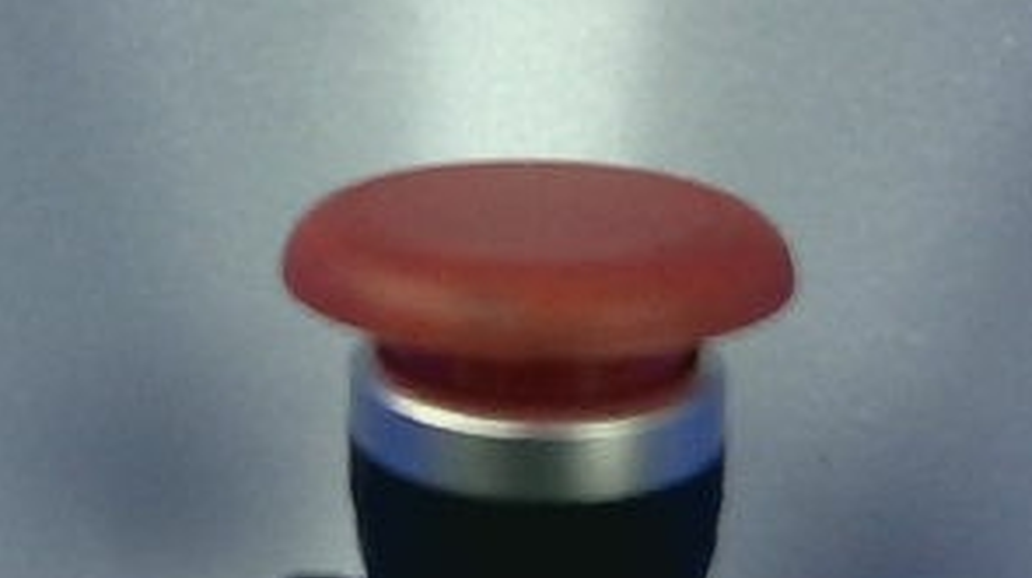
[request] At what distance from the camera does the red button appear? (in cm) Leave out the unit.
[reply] 12.9
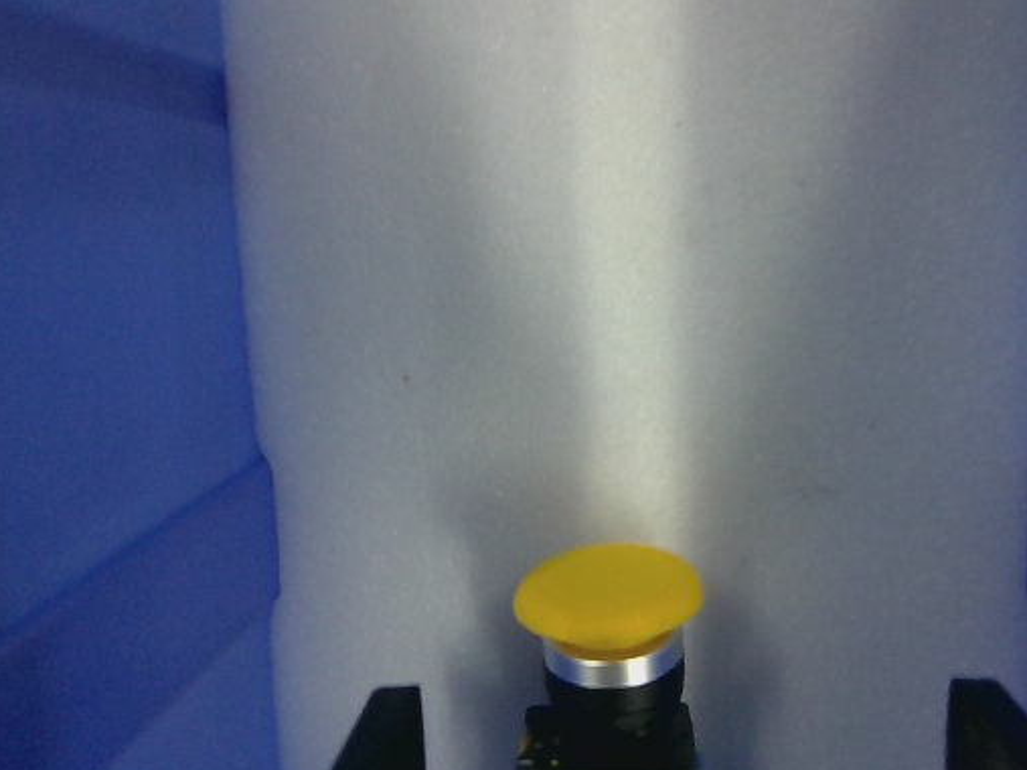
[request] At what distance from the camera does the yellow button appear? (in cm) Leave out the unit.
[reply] 19.8
